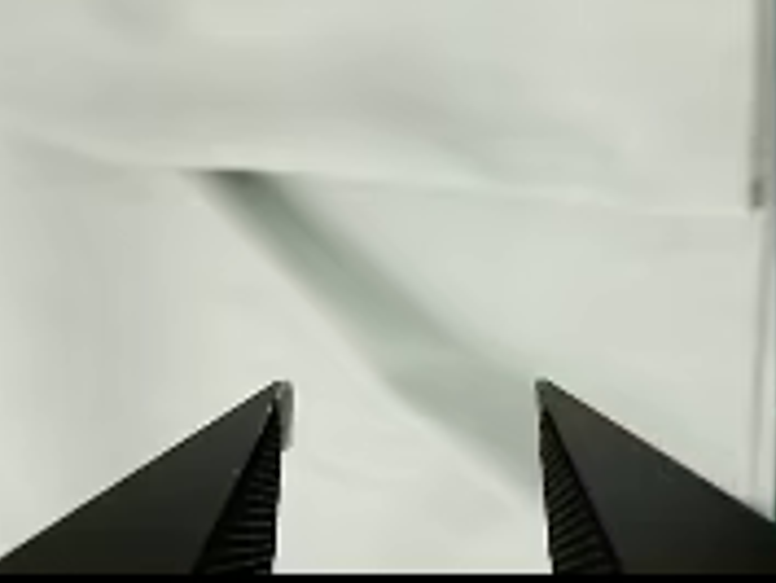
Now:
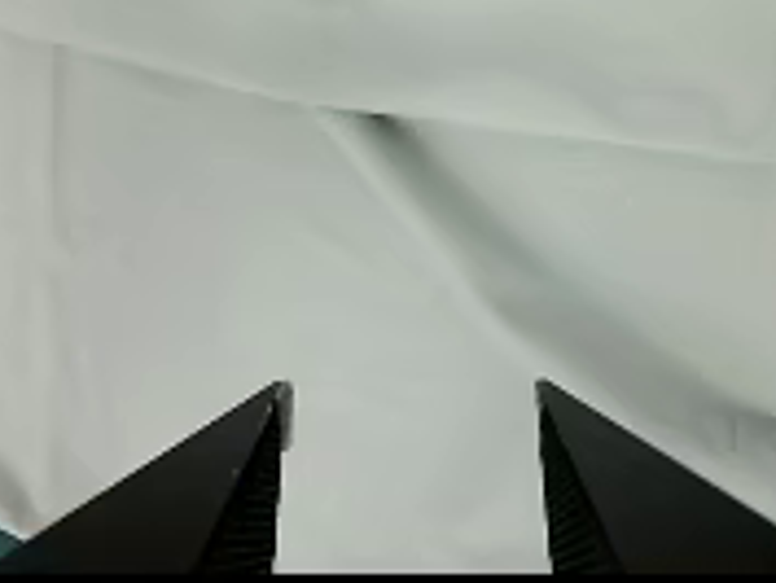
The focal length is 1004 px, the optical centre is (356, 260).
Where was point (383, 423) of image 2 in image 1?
[294, 501]
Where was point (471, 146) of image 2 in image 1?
[342, 203]
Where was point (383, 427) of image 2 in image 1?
[294, 505]
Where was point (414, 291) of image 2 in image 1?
[304, 364]
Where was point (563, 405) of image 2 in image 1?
on the gripper
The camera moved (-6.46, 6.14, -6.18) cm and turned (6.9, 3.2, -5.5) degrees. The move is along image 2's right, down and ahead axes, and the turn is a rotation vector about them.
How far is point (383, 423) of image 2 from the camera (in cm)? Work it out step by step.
Same point in image 1: (294, 501)
Lens distortion: small
With the camera's turn undone = (294, 501) rotated by (-6.9, -3.2, 5.5) degrees = (204, 625)
Parallax in y = 625 − 423 = 202 px
Pixels from centre = 625 − 260 = 365 px
Depth = (focal length × move down − pixels from centre × move ahead) / parallax = (1004 × 6.14 − 365 × (-6.18)) / 202 = (6164.56 − (-2255.7)) / 202 = 8420.26 / 202 = 41.7 cm
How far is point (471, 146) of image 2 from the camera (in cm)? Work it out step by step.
Same point in image 1: (342, 203)
Lens distortion: small
With the camera's turn undone = (342, 203) rotated by (-6.9, -3.2, 5.5) degrees = (286, 320)
Parallax in x = 286 − 471 = -185 px
Pixels from centre = 286 − 356 = -70 px
Depth = (focal length × move right − pixels from centre × move ahead) / parallax = (1004 × (-6.46) − (-70) × (-6.18)) / (-185) = (-6485.84 − 432.6) / (-185) = -6918.44 / (-185) = 37.4 cm
